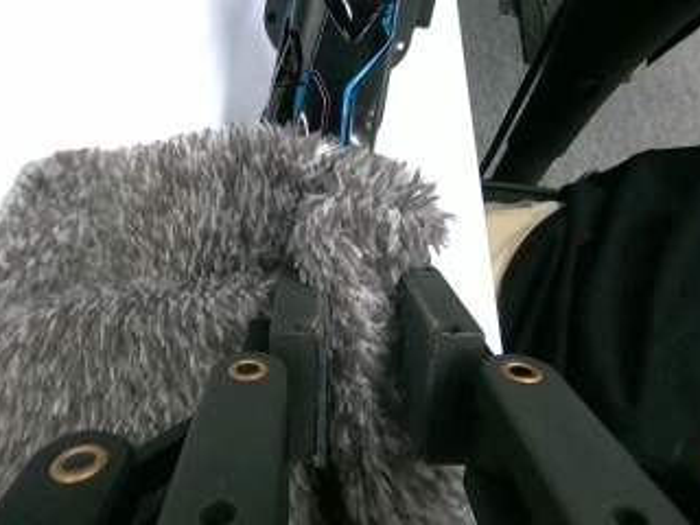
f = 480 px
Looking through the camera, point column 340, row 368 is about eight centimetres away.
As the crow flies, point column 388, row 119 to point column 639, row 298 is eighteen centimetres.
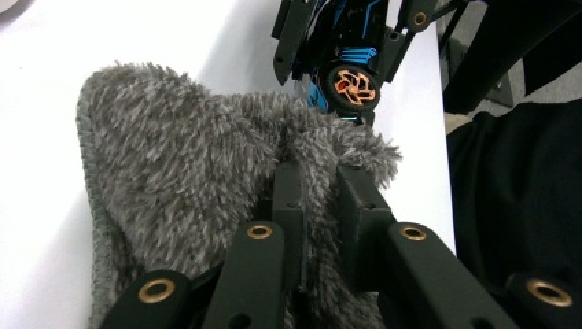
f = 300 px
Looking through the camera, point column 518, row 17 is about thirty-five centimetres away.
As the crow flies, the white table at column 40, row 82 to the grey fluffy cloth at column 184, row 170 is twelve centimetres.
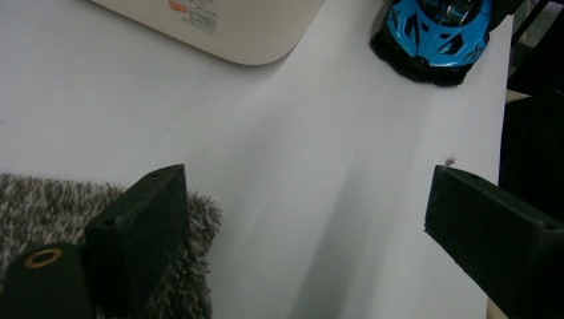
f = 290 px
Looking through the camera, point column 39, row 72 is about sixteen centimetres away.
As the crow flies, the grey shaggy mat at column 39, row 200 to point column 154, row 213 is eight centimetres.
